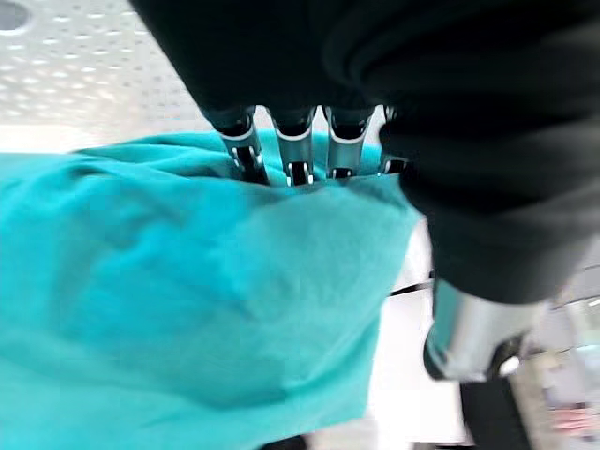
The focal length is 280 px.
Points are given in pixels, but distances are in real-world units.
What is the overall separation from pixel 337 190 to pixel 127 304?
104 millimetres

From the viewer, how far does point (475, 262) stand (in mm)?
64

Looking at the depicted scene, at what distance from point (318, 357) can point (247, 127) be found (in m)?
0.11

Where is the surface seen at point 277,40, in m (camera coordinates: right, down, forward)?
(-0.007, -0.041, 0.060)

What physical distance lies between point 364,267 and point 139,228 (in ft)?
0.34

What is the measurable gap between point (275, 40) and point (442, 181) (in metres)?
0.05

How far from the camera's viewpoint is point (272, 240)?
12.6cm

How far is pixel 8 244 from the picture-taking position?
4.53 inches

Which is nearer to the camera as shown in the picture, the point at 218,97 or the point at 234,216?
the point at 218,97

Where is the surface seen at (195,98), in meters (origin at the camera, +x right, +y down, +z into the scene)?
(-0.032, -0.038, 0.081)

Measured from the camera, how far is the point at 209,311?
0.411 feet

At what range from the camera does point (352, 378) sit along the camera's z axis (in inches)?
6.33

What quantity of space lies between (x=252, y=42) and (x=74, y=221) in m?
0.11

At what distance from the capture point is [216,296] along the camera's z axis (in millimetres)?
125

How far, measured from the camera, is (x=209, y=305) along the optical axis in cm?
12.5

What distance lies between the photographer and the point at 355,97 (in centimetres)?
7.9

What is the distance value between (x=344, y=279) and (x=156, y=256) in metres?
0.09

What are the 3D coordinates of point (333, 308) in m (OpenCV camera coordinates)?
(0.012, 0.037, 0.138)

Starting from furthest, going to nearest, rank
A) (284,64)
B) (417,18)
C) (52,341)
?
(52,341), (284,64), (417,18)

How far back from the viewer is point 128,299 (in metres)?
0.12

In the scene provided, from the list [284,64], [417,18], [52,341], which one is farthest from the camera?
[52,341]

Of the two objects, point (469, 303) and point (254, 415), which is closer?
point (469, 303)

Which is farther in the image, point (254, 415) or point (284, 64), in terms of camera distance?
point (254, 415)
